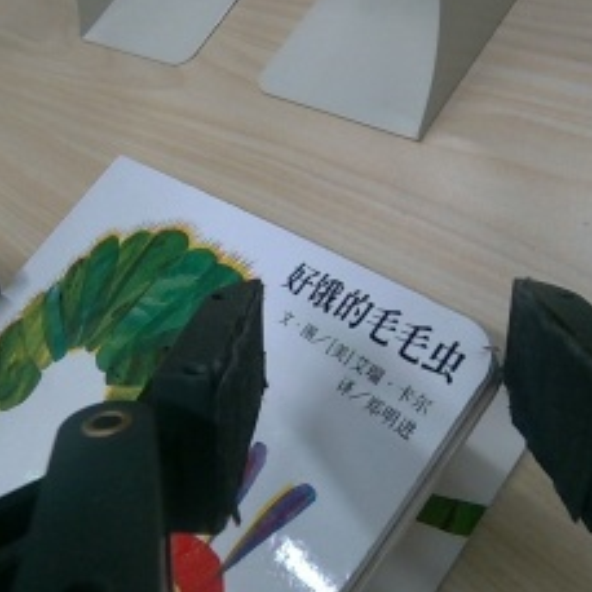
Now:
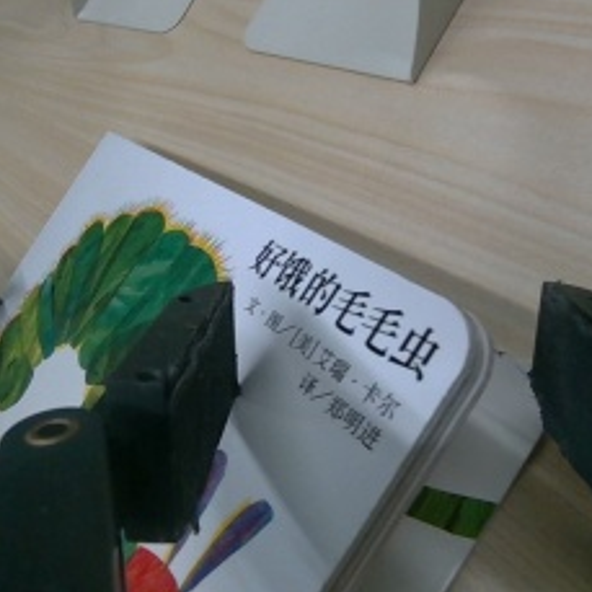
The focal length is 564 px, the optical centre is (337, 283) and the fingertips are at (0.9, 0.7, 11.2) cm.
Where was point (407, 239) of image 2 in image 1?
[411, 274]
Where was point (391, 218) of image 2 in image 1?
[397, 255]
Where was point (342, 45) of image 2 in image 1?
[354, 100]
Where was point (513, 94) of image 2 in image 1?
[505, 160]
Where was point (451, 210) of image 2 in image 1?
[451, 253]
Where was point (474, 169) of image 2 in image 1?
[471, 219]
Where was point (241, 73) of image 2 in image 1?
[255, 112]
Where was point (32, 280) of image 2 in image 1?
[36, 285]
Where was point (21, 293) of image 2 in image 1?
[24, 297]
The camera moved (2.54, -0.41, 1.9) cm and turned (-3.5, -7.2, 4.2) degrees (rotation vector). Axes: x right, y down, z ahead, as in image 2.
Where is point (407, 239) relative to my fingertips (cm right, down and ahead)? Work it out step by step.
Same point in image 1: (411, 274)
Lens distortion: small
With the camera's turn undone = (411, 274) rotated by (3.5, 7.2, -4.2) degrees = (483, 231)
Disparity in x = 483 − 407 = 76 px
Pixels from centre = 483 − 337 = 146 px
Depth = (focal length × move right − pixels from centre × move ahead) ÷ disparity = (564 × 2.54 − 146 × 1.9) ÷ 76 = (1432.56 − 277.4) ÷ 76 = 1155.16 ÷ 76 = 15.2 cm
Right of the camera = (x − centre x) × depth ÷ focal length = (407 − 337) × 15.2 ÷ 564 = 1.9 cm
Down from the camera = (y − centre y) × depth ÷ focal length = (239 − 283) × 15.2 ÷ 564 = -1.2 cm
From the fingertips = (right, down, depth) − fingertips = (1.9, -1.2, 15.2) − (0.9, 0.7, 11.2) = (1.0, -1.9, 4.0) cm
Is that point where the fingertips would close? no
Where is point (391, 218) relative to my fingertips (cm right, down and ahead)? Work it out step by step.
Same point in image 1: (397, 255)
Lens distortion: small
With the camera's turn undone = (397, 255) rotated by (3.5, 7.2, -4.2) degrees = (467, 212)
Disparity in x = 467 − 391 = 76 px
Pixels from centre = 467 − 337 = 130 px
Depth = (focal length × move right − pixels from centre × move ahead) ÷ disparity = (564 × 2.54 − 130 × 1.9) ÷ 76 = (1432.56 − 247) ÷ 76 = 1185.56 ÷ 76 = 15.6 cm
Right of the camera = (x − centre x) × depth ÷ focal length = (391 − 337) × 15.6 ÷ 564 = 1.5 cm
Down from the camera = (y − centre y) × depth ÷ focal length = (218 − 283) × 15.6 ÷ 564 = -1.8 cm
From the fingertips = (right, down, depth) − fingertips = (1.5, -1.8, 15.6) − (0.9, 0.7, 11.2) = (0.6, -2.5, 4.4) cm
Is that point where the fingertips would close? no
